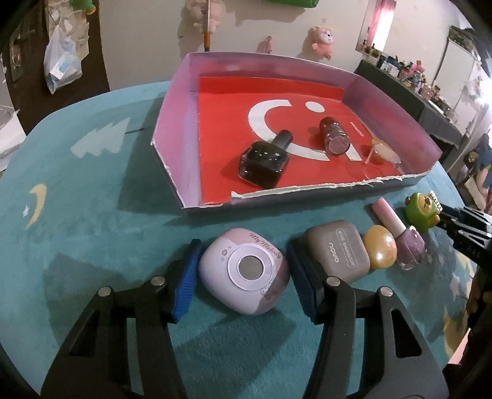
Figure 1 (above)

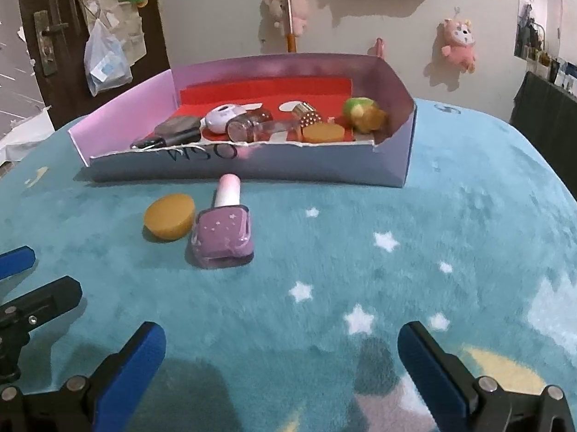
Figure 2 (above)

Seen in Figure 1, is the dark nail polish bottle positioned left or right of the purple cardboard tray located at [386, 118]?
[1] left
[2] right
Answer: 1
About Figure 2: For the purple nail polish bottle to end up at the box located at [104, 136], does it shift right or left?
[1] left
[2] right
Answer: 1
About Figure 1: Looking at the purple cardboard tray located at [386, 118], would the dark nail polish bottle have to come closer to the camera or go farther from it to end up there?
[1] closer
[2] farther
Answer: 2
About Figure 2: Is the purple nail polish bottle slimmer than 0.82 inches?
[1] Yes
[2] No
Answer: 2
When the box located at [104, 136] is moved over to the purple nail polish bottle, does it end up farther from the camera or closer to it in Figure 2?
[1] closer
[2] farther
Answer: 1
